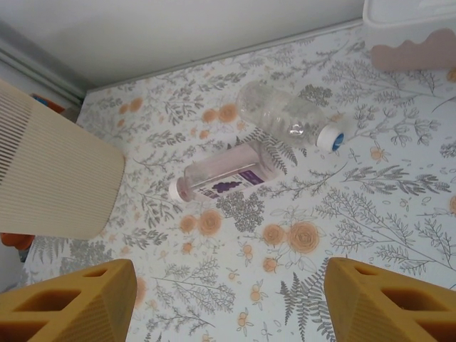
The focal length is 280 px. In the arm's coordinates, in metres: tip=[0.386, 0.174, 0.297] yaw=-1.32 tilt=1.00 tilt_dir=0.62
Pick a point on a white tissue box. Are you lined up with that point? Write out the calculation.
White tissue box: pixel (410, 28)
Spot straight below the gripper: (350, 293)
Offset right in the image ~ 0.120 m
Offset up in the image ~ 0.262 m
Image right, in the arm's axes = (cos(yaw), sin(yaw)) = (cos(-1.32), sin(-1.32)) = (0.248, -0.969)
Image up, in the arm's axes = (-sin(yaw), cos(yaw)) = (0.969, 0.248)
Move = offset right * image right + offset up * image up = 0.120 * (0.248, -0.969) + 0.262 * (0.969, 0.248) = (0.284, -0.051) m
New position = tip + move = (0.386, 0.174) + (0.284, -0.051) = (0.670, 0.123) m
Distance to move = sqrt(0.284**2 + (-0.051)**2) = 0.289 m
Lined up (within 0.02 m)? 0.289 >= 0.02, so no
